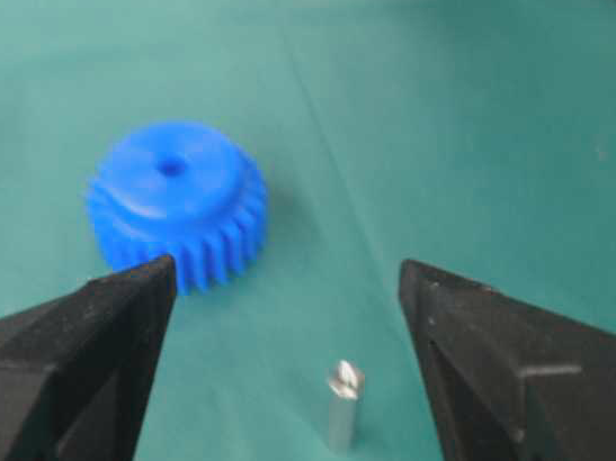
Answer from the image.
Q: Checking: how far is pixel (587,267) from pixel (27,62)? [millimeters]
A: about 336 mm
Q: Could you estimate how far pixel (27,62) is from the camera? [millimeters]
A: about 441 mm
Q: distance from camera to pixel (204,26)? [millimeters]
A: about 467 mm
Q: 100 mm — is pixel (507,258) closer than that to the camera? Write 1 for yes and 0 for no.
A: 0
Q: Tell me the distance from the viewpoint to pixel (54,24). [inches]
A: about 18 in
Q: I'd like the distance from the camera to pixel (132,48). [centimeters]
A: about 45 cm
